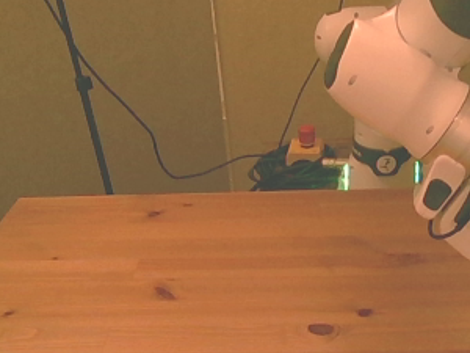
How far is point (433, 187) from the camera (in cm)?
61.2
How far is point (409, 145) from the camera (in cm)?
61.1
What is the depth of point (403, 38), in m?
0.623
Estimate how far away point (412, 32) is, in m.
0.607
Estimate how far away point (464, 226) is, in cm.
63.8
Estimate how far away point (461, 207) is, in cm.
62.7
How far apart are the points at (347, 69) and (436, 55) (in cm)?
9.6
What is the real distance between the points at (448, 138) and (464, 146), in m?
0.017
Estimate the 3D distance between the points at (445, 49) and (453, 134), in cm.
8.5
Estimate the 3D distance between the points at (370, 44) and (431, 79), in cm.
6.6
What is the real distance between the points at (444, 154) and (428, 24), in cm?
12.2
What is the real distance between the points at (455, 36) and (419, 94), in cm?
6.3
